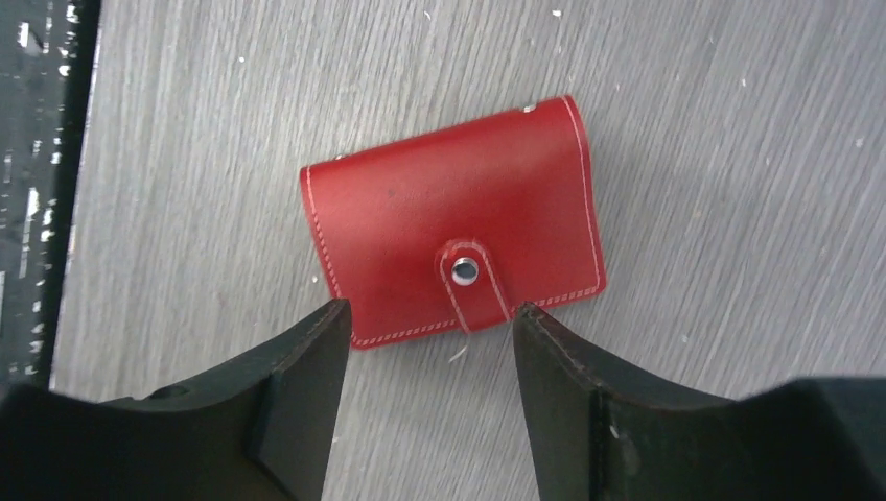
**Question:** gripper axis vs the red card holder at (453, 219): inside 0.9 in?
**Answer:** yes

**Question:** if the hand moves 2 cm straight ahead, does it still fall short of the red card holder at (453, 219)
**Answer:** yes

